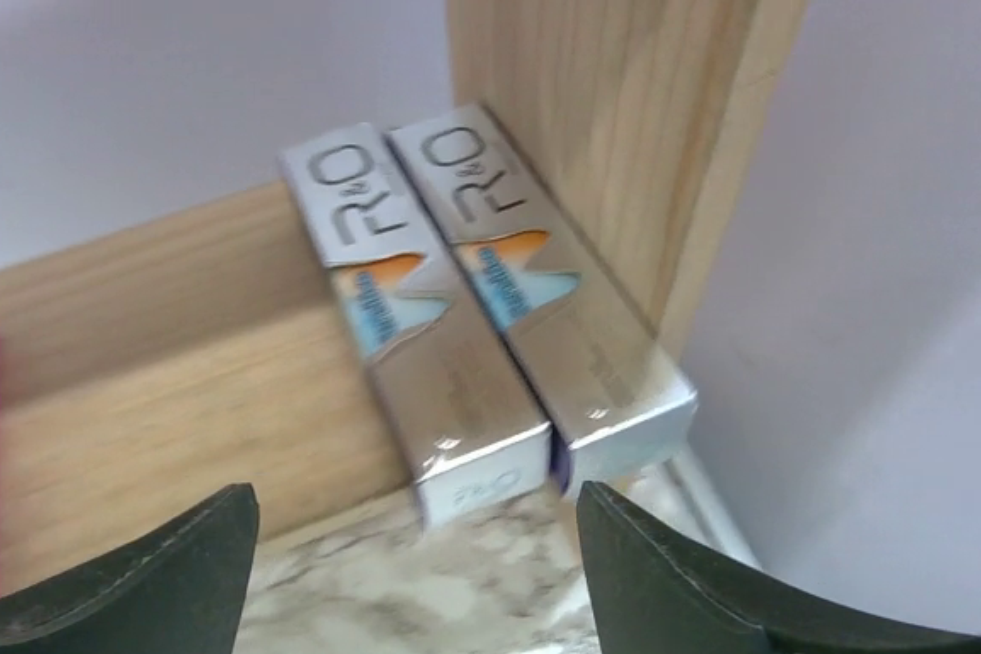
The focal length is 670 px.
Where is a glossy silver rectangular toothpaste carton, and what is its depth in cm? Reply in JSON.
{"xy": [468, 423], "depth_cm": 22.4}
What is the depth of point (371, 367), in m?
0.242
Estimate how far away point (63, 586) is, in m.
0.089
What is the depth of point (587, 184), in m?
0.243
